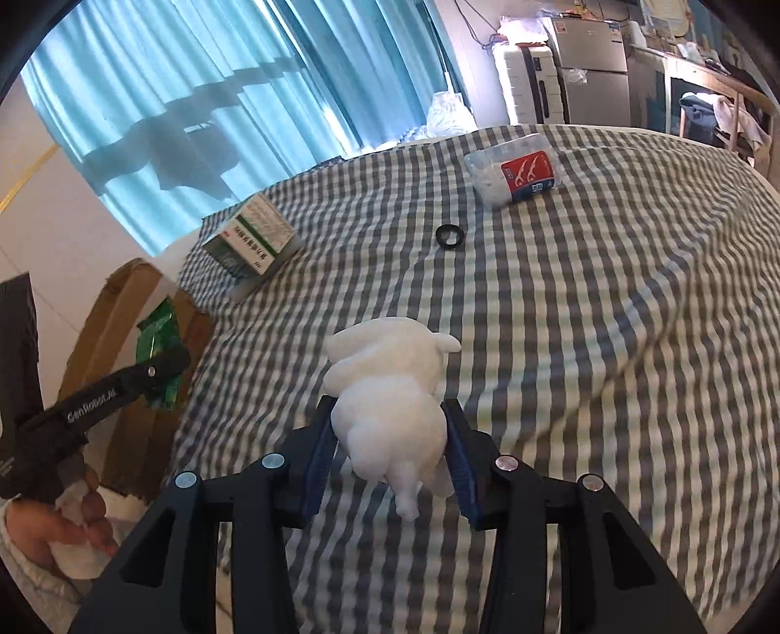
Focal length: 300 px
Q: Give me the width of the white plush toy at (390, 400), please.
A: around 3.9 centimeters
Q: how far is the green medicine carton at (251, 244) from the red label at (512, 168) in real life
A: around 28.5 centimeters
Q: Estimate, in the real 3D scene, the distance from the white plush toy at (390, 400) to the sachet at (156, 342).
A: around 17.7 centimeters
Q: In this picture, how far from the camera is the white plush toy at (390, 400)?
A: around 9.6 centimeters
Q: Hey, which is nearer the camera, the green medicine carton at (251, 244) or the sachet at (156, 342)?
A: the sachet
